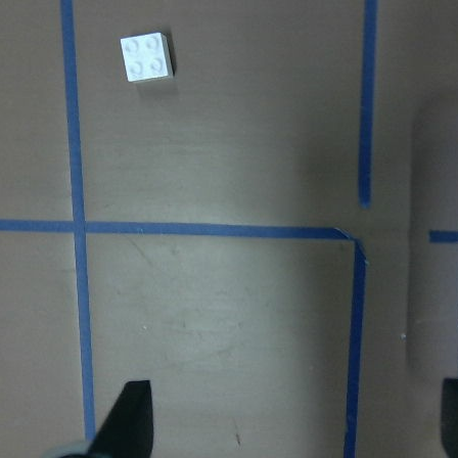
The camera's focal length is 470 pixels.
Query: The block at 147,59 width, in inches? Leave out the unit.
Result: 1.2
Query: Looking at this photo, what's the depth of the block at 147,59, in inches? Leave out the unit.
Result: 12.5
